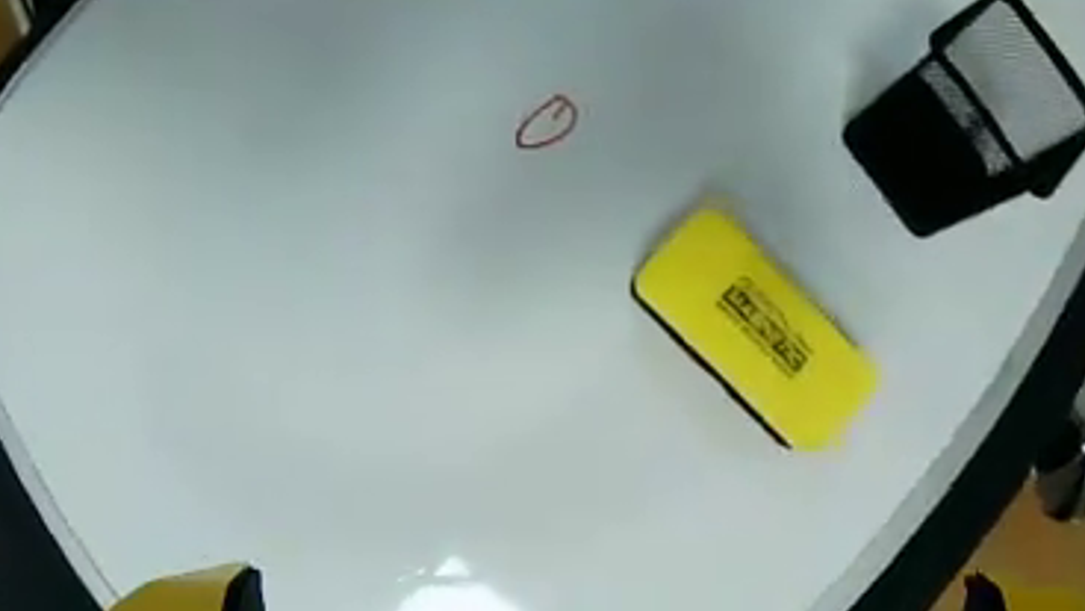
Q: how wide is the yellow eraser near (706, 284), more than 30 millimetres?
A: yes
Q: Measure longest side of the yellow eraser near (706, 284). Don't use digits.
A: one hundred twelve millimetres
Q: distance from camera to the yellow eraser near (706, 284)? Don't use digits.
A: two hundred fifty-five millimetres
